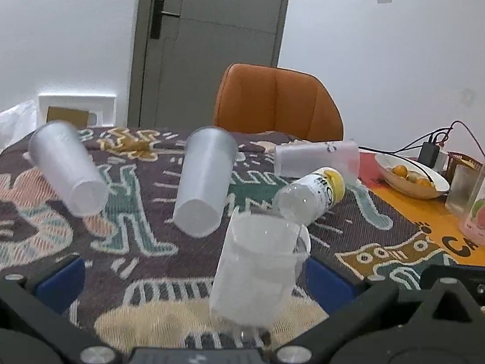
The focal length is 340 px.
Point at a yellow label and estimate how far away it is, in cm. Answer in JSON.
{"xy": [312, 193], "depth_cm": 41.9}
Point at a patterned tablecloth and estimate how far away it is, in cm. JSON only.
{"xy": [19, 237], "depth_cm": 33.9}
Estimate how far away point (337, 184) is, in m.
0.465
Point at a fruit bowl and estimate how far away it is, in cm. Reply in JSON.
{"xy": [412, 176], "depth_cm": 66.1}
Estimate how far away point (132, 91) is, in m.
1.855
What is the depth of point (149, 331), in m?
0.260
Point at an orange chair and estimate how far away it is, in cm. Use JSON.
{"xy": [277, 109], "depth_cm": 108.1}
